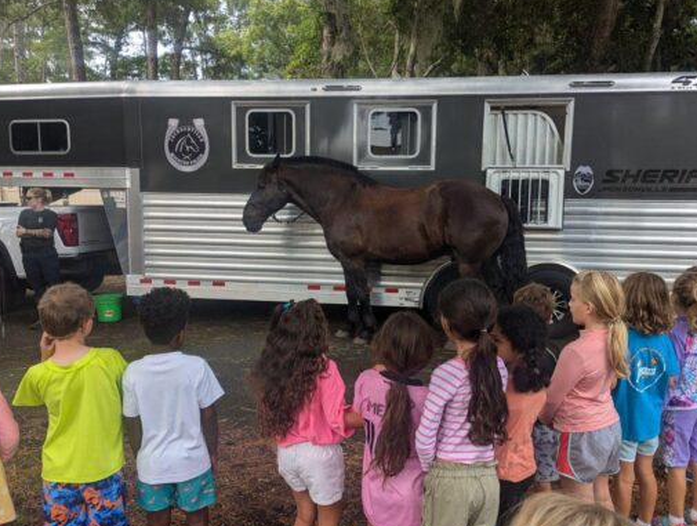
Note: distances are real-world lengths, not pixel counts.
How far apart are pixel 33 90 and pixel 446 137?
5202 mm

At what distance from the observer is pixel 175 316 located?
8.56ft

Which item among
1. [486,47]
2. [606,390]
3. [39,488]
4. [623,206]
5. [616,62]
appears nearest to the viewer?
[606,390]

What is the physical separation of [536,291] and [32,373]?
2281 millimetres

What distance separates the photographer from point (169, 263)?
26.1 ft

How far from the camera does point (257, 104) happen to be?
299 inches

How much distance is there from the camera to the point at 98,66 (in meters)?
39.7

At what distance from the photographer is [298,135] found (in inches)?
301

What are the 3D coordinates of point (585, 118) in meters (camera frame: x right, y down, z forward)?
(2.55, -1.55, 6.83)

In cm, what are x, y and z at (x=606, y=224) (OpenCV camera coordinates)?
(280, -42, 687)

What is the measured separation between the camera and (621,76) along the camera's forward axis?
676 centimetres

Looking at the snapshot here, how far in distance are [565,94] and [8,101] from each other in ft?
22.2

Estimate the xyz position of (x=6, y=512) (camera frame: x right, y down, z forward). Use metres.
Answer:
(-1.32, 0.96, 2.50)

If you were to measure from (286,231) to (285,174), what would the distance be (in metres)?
0.75

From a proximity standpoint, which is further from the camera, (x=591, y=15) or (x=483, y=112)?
(x=591, y=15)

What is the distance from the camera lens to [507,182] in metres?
7.08

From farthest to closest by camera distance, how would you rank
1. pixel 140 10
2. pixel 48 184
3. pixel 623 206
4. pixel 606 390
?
pixel 140 10
pixel 48 184
pixel 623 206
pixel 606 390

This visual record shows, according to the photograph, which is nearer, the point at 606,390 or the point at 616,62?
the point at 606,390

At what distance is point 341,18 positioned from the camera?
15770 mm

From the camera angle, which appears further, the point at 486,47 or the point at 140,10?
the point at 140,10

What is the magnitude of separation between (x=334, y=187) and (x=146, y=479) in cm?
510

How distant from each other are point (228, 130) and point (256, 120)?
1.15 ft

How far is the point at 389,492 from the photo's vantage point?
2.40 m
